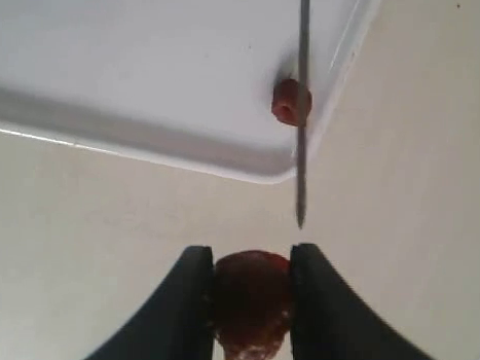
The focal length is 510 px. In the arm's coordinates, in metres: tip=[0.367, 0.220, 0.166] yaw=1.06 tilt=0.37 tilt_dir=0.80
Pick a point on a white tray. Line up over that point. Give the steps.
White tray: at (131, 35)
Going straight down, the gripper lands at: (253, 283)
Gap right in the picture ≈ 0.001 m
Gap up in the picture ≈ 0.016 m
Picture right, in the arm's axes = (cos(yaw), sin(yaw)) = (cos(1.06), sin(1.06)) = (0.489, 0.872)
Picture up, in the arm's axes = (-sin(yaw), cos(yaw)) = (-0.872, 0.489)
Move = gap right * picture right + gap up * picture up = 0.001 * (0.489, 0.872) + 0.016 * (-0.872, 0.489) = (-0.013, 0.009) m
Target = tip + move = (0.367, 0.220) + (-0.013, 0.009) = (0.354, 0.229) m
Distance to move = sqrt((-0.013)^2 + 0.009^2) = 0.016 m
Lined up before moving (within 0.02 m)? 0.016 < 0.02, so yes
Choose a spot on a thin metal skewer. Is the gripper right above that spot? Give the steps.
Thin metal skewer: at (302, 174)
Going straight down, the gripper lands at: (253, 283)
Gap right in the picture ≈ 0.109 m
Gap up in the picture ≈ -0.084 m, ignoring height (the point only appears above the landing spot because of the viewpoint)
Picture right, in the arm's axes = (cos(yaw), sin(yaw)) = (cos(1.06), sin(1.06)) = (0.489, 0.872)
Picture up, in the arm's axes = (-sin(yaw), cos(yaw)) = (-0.872, 0.489)
Move = gap right * picture right + gap up * picture up = 0.109 * (0.489, 0.872) + (-0.084) * (-0.872, 0.489) = (0.127, 0.054) m
Target = tip + move = (0.367, 0.220) + (0.127, 0.054) = (0.494, 0.274) m
Distance to move = sqrt(0.127^2 + 0.054^2) = 0.138 m
Lined up (within 0.02 m)? 0.138 >= 0.02, so no
